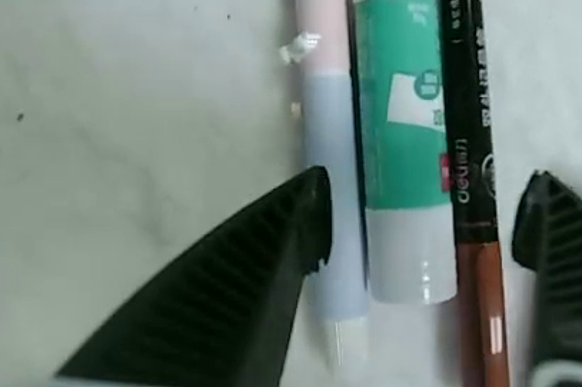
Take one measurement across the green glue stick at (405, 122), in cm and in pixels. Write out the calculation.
Real size ≈ 2.0 cm
Opposite edges: (360, 126), (444, 120)
Size in pixels = √((444 - 360)² + (126 - 120)²) = 84 px
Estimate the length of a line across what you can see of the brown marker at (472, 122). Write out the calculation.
Real size ≈ 1.0 cm
Opposite edges: (447, 124), (490, 122)
Size in pixels = √((490 - 447)² + (124 - 122)²) = 43 px
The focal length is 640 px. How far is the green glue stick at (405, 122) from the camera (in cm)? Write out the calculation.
Distance from the camera = focal length × real size / size in pixels = 640 × 2.0 / 84 = 15.2 cm
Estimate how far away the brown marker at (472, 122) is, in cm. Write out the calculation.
Distance from the camera = focal length × real size / size in pixels = 640 × 1.0 / 43 = 14.9 cm
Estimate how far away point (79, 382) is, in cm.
7.9
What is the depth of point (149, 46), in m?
0.160
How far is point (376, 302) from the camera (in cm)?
16.0
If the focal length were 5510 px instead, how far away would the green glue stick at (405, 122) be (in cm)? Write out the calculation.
Distance from the camera = focal length × real size / size in pixels = 5510 × 2.0 / 84 = 131.2 cm
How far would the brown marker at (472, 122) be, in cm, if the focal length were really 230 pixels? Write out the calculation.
Distance from the camera = focal length × real size / size in pixels = 230 × 1.0 / 43 = 5.3 cm
